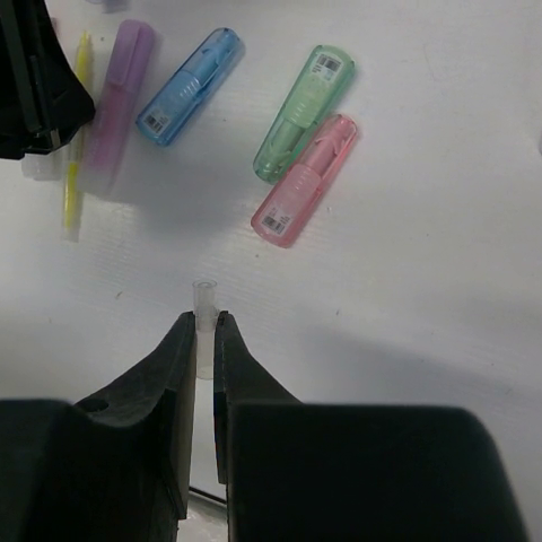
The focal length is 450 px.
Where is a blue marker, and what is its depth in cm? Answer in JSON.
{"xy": [200, 76], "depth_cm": 27.5}
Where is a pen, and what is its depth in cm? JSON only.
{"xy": [72, 198], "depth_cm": 31.2}
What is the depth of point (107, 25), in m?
0.305
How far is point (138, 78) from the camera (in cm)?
29.4
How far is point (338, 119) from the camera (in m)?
0.257
